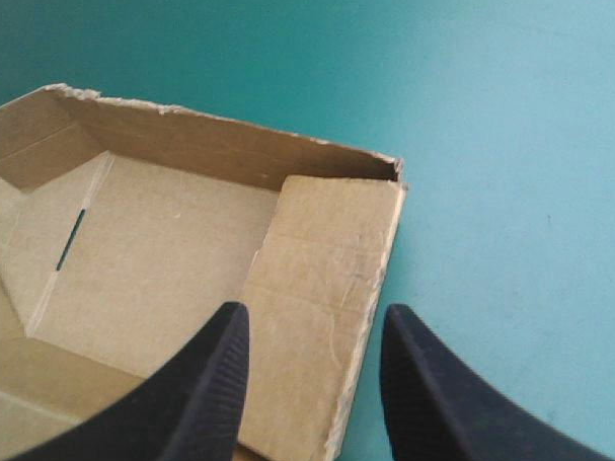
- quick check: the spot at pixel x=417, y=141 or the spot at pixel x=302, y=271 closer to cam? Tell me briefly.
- The spot at pixel x=302, y=271.
